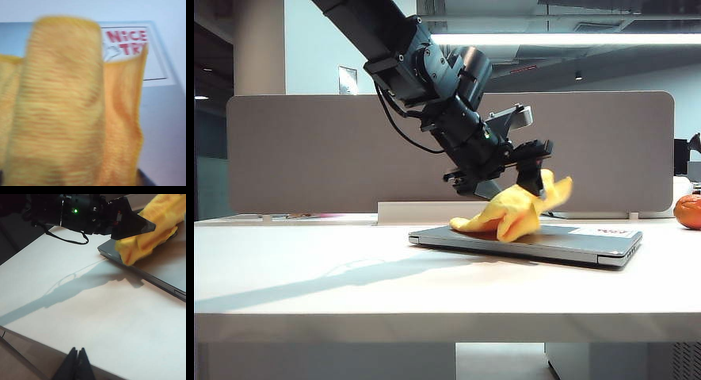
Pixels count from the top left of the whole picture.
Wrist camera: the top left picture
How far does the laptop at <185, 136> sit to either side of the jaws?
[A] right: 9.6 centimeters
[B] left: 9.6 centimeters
[A]
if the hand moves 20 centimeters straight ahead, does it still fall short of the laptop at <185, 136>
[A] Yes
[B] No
[B]
